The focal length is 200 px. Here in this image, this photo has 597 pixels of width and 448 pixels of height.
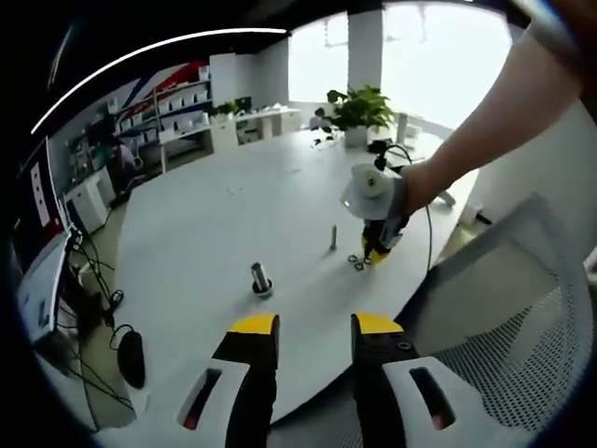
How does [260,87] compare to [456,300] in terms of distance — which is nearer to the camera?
[456,300]

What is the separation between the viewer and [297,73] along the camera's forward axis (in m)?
3.058

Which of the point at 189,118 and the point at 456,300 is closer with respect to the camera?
the point at 456,300

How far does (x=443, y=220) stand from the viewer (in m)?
0.476

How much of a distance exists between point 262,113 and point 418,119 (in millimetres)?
2419

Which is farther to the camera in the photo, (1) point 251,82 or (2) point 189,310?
(1) point 251,82

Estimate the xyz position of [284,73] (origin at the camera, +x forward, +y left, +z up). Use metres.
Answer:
(3.287, 0.609, 3.347)

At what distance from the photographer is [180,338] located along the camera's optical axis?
23.8cm

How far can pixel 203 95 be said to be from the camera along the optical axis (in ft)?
11.423

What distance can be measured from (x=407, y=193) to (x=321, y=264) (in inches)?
8.05

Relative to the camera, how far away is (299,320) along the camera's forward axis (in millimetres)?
284

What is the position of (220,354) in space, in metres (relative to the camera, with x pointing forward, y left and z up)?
(0.064, 0.039, -0.053)

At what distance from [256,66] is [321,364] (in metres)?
5.840

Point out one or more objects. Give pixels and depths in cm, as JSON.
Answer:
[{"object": "slim stud", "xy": [334, 237], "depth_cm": 38.2}, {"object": "wide bolt", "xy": [259, 278], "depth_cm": 29.4}]

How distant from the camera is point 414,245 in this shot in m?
0.405

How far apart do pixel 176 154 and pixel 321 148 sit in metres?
4.487

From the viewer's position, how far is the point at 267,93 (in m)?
3.943

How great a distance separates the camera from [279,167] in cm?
76.6
